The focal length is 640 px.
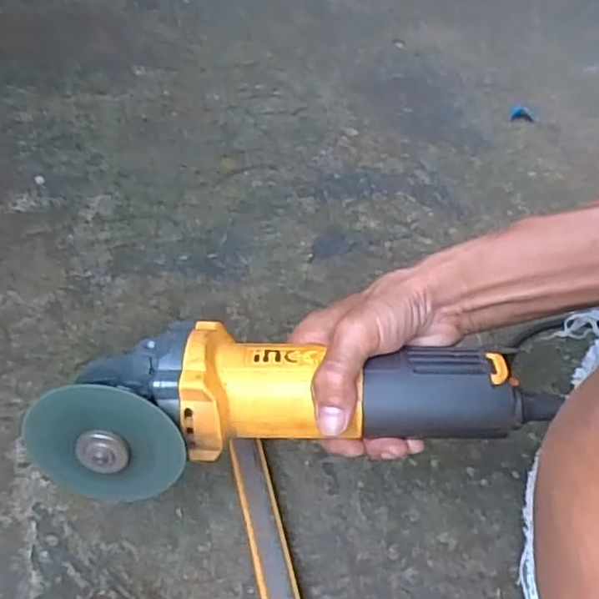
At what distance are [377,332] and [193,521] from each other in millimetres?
228

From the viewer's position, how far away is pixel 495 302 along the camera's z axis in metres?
0.391

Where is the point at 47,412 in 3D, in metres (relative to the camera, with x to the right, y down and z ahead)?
(-0.135, 0.061, 0.343)

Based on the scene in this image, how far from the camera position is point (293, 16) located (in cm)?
99.0

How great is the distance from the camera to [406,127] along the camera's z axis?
80.9 centimetres

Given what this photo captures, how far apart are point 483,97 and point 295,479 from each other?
2.003ft

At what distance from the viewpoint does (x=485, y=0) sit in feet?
3.487

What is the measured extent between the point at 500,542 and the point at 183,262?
38.9 cm

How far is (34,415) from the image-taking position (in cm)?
34.4

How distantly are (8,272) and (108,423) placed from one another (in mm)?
355

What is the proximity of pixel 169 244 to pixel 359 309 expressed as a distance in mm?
344

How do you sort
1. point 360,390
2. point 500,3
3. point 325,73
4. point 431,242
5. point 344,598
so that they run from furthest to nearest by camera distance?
1. point 500,3
2. point 325,73
3. point 431,242
4. point 344,598
5. point 360,390

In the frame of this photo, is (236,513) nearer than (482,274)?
No

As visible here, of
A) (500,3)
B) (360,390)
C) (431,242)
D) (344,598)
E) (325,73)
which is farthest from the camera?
(500,3)

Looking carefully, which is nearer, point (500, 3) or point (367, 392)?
point (367, 392)

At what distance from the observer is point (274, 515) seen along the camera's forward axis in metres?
0.485

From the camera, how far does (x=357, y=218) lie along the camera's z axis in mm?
697

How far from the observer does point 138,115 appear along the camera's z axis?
2.661 feet

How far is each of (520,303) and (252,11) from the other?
762 mm

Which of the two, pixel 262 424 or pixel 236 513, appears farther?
pixel 236 513

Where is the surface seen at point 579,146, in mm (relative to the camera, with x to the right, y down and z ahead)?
(351, -192, 800)

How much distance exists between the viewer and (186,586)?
1.491ft

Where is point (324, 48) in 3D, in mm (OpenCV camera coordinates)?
(37, -365, 929)
